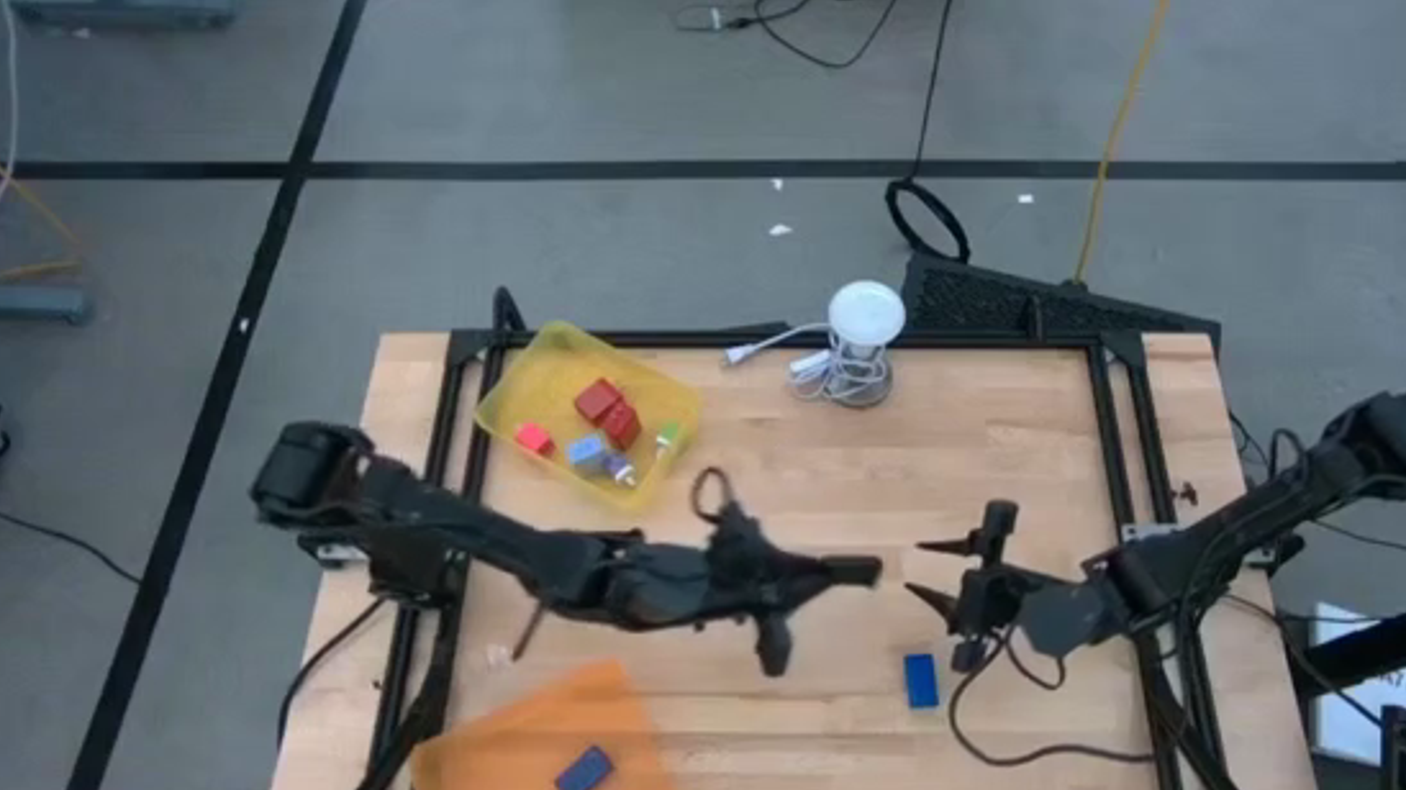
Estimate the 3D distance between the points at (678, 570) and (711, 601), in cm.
8.9
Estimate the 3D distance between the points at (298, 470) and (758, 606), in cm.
40.9
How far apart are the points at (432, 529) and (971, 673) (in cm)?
51.9
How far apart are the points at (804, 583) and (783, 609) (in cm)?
3.8
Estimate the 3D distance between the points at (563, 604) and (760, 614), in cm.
17.9
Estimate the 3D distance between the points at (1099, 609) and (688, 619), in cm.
36.3
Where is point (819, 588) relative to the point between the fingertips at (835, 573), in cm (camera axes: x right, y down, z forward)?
-1.6, 1.3, -1.8
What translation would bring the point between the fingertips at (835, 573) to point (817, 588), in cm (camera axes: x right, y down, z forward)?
-1.9, 1.2, -2.1
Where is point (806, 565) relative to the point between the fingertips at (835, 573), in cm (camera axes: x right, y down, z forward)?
-2.9, -0.9, -0.8
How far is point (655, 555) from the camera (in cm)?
67.7
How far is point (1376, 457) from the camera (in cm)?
72.0
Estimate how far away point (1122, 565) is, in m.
0.759
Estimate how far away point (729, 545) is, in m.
0.740
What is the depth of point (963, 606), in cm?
76.6
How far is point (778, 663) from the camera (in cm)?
72.7
